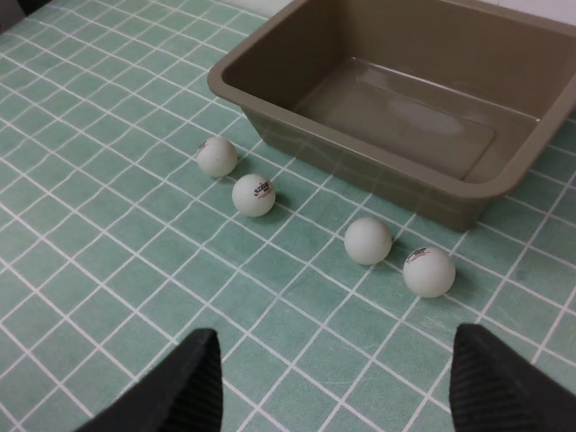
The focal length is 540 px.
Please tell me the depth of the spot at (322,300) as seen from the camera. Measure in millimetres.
approx. 390 millimeters

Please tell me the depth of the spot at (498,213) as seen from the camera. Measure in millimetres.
approx. 404 millimeters

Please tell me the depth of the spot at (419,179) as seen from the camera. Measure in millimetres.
approx. 336 millimeters

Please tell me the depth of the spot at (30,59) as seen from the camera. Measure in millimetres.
approx. 603 millimeters

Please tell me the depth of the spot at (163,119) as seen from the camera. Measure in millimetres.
approx. 520 millimeters

